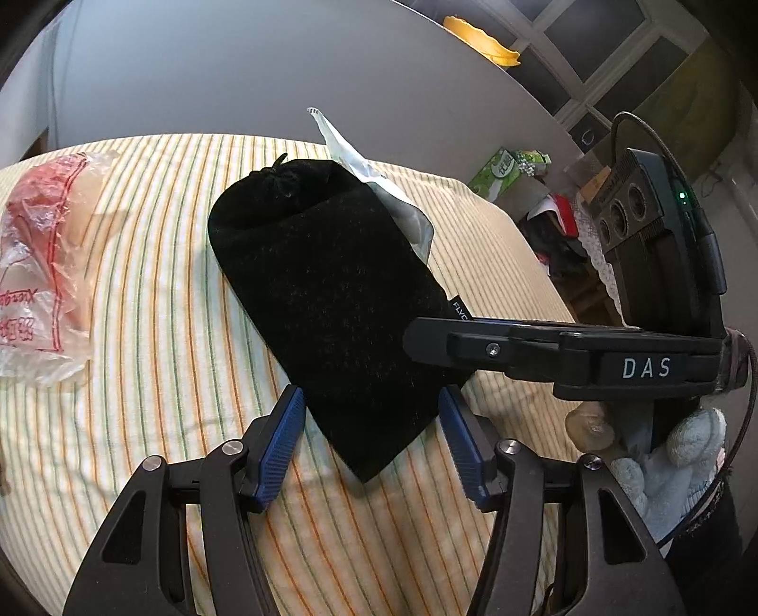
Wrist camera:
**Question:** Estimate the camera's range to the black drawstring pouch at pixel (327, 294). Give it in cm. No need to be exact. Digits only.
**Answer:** 13

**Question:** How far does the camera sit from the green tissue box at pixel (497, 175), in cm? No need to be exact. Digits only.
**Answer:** 70

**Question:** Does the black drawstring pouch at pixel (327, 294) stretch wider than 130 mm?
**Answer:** No.

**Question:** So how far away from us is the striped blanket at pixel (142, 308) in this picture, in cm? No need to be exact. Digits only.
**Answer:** 11

